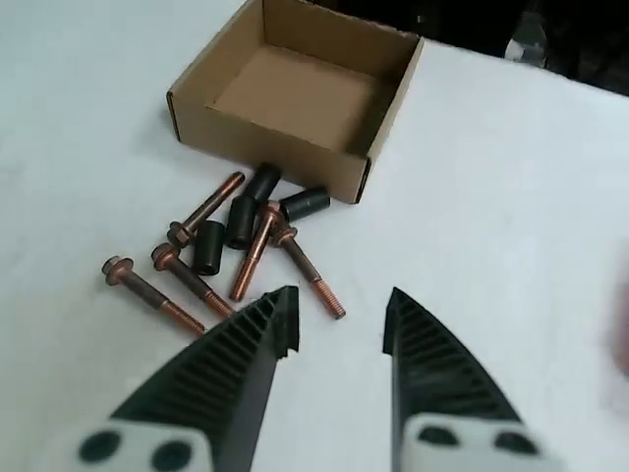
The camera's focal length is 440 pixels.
[request] Need to know the nearer one: pixel (263,233) or pixel (152,140).
[reply] pixel (263,233)
[request] Let me know how far beyond pixel (59,239) pixel (374,168) sits along the viewing direction. I need it in cm. No need to be exact. Leave out the unit.
[reply] 5
[request] distance from camera to pixel (346,324) (cm)? No need to be exact. Leave out the unit.
[reply] 28
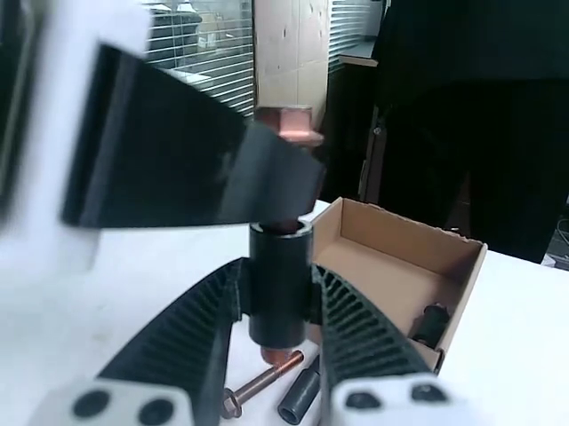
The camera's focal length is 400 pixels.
[request] Need to know the nearer one: pixel (349,72) or pixel (548,56).
[reply] pixel (548,56)
[request] Let me know how far beyond pixel (283,118) pixel (369,29) sits along the viewing direction. I need it in cm. No need to be exact. Leave out the unit.
[reply] 153
[request] distance from camera to pixel (439,259) (cm)? No need to be exact. Leave out the unit.
[reply] 40
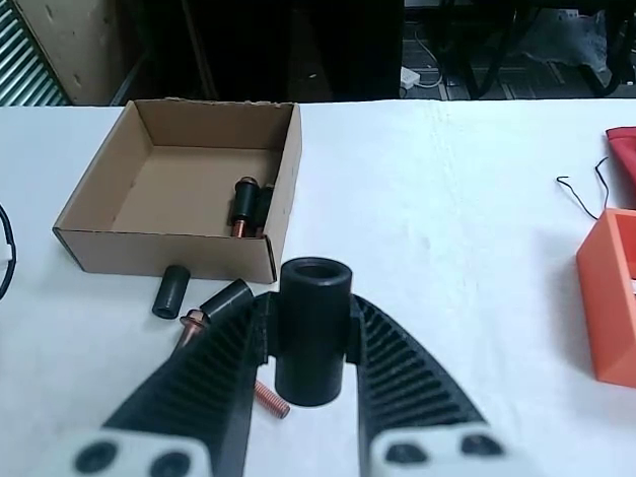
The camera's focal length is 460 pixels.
[request] Need to know the nearer one: pixel (429,77) or pixel (579,429).
[reply] pixel (579,429)
[request] Let me know how far beyond pixel (547,429) pixel (572,23) sits along the viewing direction. I need it in cm. No need to be exact. Leave out the unit.
[reply] 143
[request] distance from camera to pixel (260,411) (cm)? No need to be exact. Leave out the unit.
[reply] 27
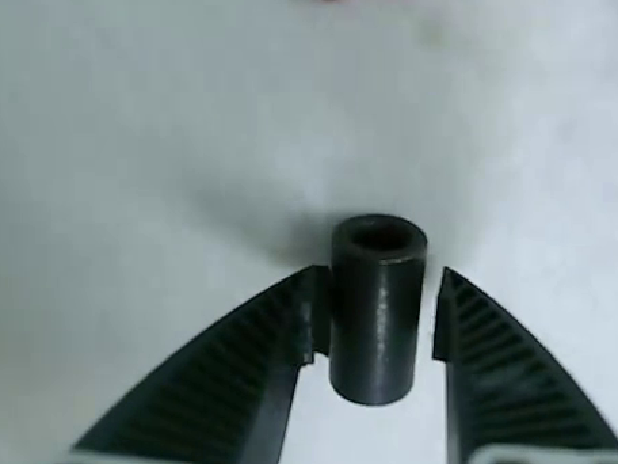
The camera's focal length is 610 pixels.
[request] Need to know the nearer one: pixel (91,289) or pixel (179,418).
[reply] pixel (179,418)
[request] distance from camera to pixel (161,162) (cm)? No need to be exact. Leave out the unit.
[reply] 13
